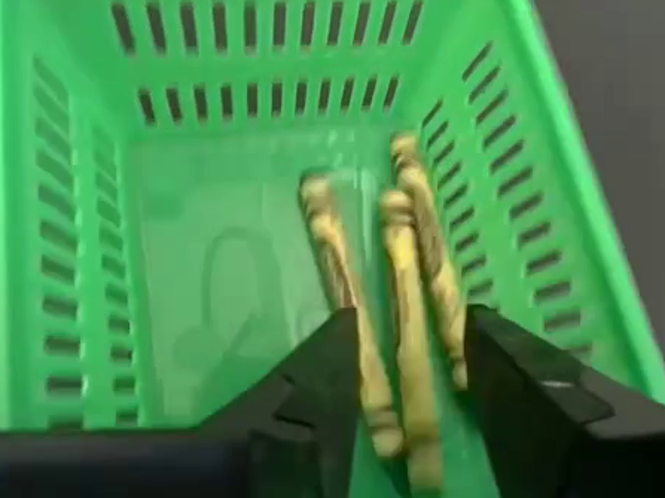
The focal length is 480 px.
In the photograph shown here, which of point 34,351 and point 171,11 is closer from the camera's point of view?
point 34,351

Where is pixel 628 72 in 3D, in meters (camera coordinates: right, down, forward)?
(0.124, -0.074, 0.193)

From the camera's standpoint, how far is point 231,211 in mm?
144

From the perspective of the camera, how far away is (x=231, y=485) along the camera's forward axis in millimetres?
38

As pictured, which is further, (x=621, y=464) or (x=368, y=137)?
(x=368, y=137)

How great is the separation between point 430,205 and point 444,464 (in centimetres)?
7.3

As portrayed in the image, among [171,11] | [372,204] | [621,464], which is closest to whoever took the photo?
[621,464]

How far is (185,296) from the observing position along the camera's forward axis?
136 millimetres

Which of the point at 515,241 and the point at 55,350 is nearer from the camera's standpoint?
the point at 55,350

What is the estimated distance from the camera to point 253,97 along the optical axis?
0.467ft

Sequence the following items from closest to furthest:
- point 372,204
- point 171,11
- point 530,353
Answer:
point 530,353 < point 171,11 < point 372,204

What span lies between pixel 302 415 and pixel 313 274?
8.0 centimetres

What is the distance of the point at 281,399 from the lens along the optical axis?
0.219ft

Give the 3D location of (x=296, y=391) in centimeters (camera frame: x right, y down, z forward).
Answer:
(-0.5, 2.0, 6.9)

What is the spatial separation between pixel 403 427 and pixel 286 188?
77 millimetres

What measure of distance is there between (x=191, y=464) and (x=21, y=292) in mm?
58

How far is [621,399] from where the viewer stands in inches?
2.38

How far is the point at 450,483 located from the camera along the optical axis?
129mm

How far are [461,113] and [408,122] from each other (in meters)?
0.028

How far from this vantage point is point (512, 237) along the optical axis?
11.5 cm

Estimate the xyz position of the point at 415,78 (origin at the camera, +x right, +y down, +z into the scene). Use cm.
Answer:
(2.5, -5.1, 14.2)

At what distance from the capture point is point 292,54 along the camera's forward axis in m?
0.128

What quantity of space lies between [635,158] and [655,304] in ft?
0.189
